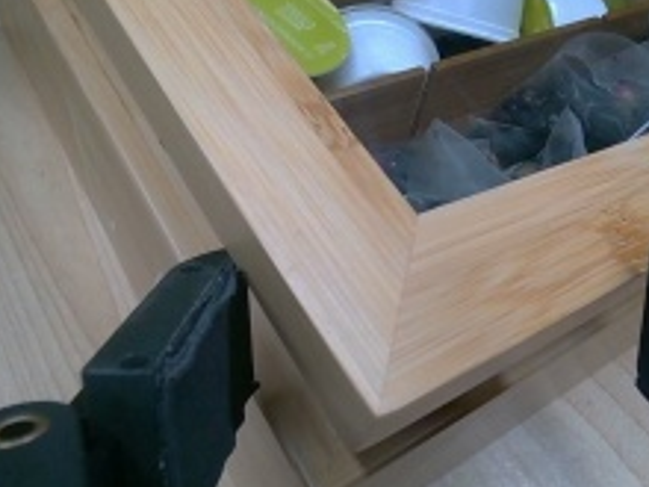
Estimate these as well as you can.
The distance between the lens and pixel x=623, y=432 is 19.2 cm.
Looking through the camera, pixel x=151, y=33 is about 10.8 cm away.
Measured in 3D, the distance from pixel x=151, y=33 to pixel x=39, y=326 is 11.4 cm.
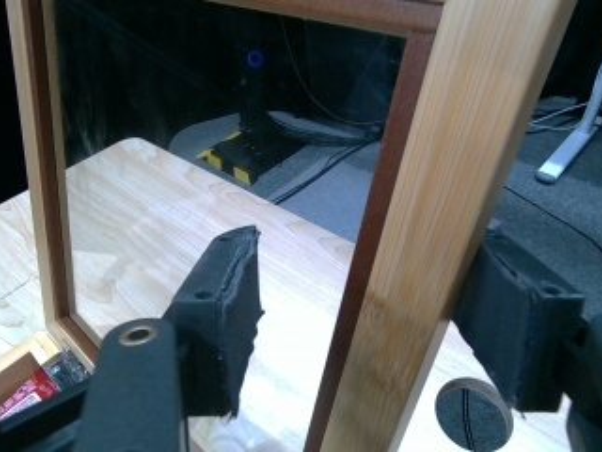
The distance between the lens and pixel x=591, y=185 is 134.8 cm.
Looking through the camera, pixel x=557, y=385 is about 7.0 cm away.
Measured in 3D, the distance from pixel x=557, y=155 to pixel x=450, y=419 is 146.9 cm.
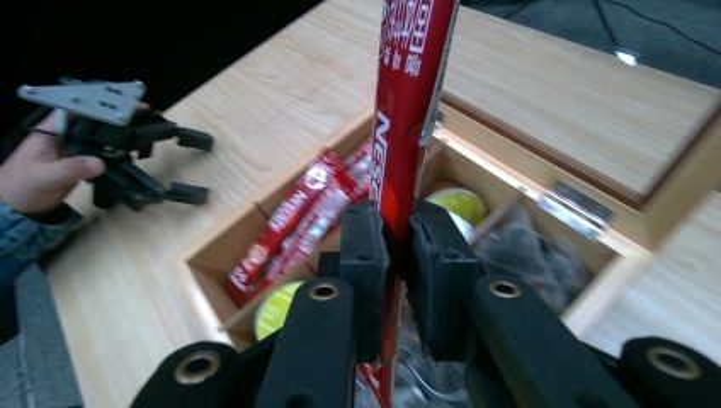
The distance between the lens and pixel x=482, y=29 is 46.1 cm.
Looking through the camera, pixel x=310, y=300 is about 6.7 cm away.
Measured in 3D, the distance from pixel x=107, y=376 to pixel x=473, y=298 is 37.4 cm.
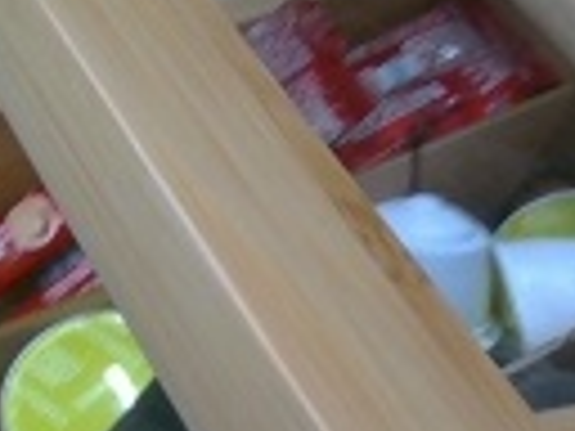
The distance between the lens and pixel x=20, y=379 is 23.4 cm.
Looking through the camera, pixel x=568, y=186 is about 30.8 cm away.
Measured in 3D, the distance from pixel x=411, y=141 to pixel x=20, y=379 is 12.0 cm.
